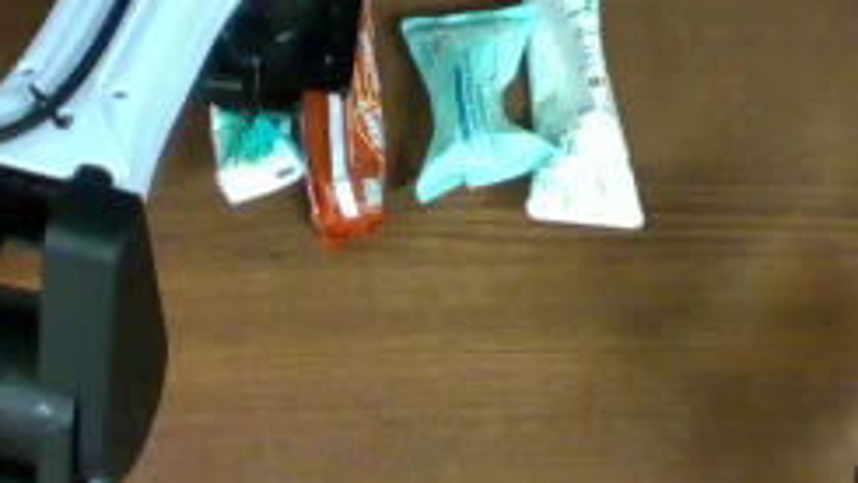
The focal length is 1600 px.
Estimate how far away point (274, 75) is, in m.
0.811
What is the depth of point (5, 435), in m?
0.560
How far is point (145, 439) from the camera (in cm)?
60.1
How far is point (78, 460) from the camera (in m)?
0.558
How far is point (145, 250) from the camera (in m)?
0.544
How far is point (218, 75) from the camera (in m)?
0.808
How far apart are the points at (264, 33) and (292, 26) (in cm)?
1.5
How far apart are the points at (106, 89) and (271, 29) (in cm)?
22.2
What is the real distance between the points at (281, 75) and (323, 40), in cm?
3.0
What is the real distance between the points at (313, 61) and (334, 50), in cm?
1.2
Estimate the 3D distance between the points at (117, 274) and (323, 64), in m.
0.312
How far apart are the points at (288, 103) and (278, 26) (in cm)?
6.4
